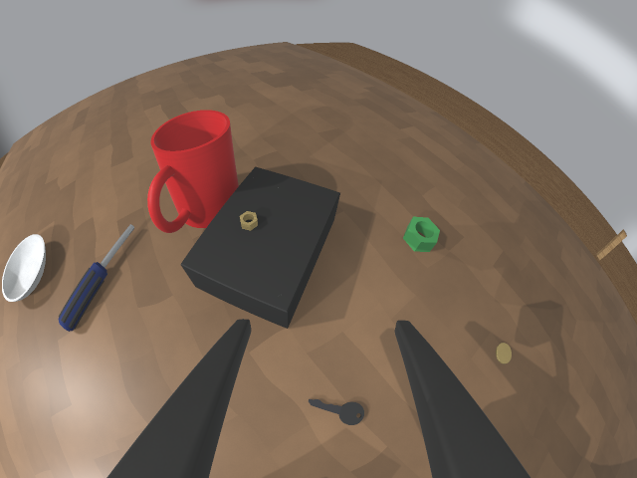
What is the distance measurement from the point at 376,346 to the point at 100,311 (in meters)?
0.249

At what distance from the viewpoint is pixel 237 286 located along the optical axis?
6.58 inches

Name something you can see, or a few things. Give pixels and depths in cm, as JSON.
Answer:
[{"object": "box", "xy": [267, 250], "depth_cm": 18.6}, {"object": "screwdriver", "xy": [89, 287], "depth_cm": 16.9}, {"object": "key", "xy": [343, 410], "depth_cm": 15.7}, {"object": "mug", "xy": [193, 168], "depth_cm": 18.2}, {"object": "bowl", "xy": [30, 267], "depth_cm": 17.2}, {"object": "nut", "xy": [248, 217], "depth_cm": 19.9}]

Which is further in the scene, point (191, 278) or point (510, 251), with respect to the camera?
point (510, 251)

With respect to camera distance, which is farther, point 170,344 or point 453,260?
point 453,260

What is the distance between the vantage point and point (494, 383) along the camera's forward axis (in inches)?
6.81

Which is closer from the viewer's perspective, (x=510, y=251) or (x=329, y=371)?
(x=329, y=371)

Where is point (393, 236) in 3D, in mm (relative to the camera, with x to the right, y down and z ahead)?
(77, -3, 259)

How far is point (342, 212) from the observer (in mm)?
270

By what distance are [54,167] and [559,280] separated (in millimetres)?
830

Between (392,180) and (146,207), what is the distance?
0.296 metres

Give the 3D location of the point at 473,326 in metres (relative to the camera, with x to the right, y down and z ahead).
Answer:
(0.147, 0.083, 0.207)

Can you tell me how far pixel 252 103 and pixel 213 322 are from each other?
0.374 m

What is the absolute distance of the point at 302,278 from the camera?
0.177 metres

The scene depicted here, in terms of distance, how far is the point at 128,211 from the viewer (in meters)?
0.241

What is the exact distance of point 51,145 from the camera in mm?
316

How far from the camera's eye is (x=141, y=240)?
0.222 m

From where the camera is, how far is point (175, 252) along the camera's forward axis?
22.0 centimetres
